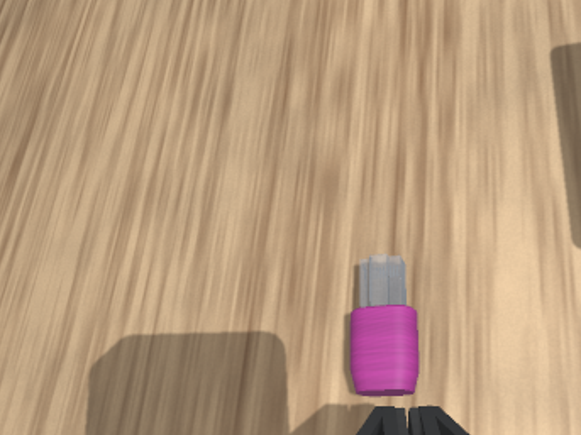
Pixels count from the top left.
1. The spot at (312,374) and the spot at (166,241): which of them is farther from the lens?
the spot at (166,241)
2. What is the distance between the camera and the spot at (395,136)? Roughly is fine.
193 millimetres
3. Quick one: depth of the plug @ (383,330)? Roughly is fine.
154 millimetres
